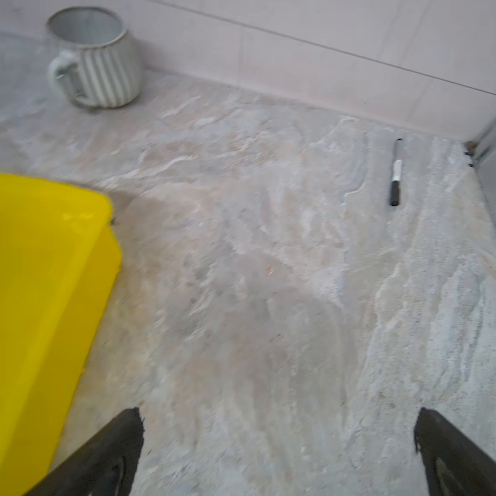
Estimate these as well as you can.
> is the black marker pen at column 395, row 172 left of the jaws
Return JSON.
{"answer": false}
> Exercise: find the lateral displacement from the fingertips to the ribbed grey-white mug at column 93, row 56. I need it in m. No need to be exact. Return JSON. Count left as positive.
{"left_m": 0.24}
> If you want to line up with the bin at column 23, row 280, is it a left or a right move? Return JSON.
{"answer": "left"}
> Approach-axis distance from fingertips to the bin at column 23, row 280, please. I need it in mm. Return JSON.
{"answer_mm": 156}
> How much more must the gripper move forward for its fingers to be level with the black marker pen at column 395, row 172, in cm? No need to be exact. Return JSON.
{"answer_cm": 37}
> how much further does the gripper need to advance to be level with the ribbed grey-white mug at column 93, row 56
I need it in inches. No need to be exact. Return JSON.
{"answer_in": 13}
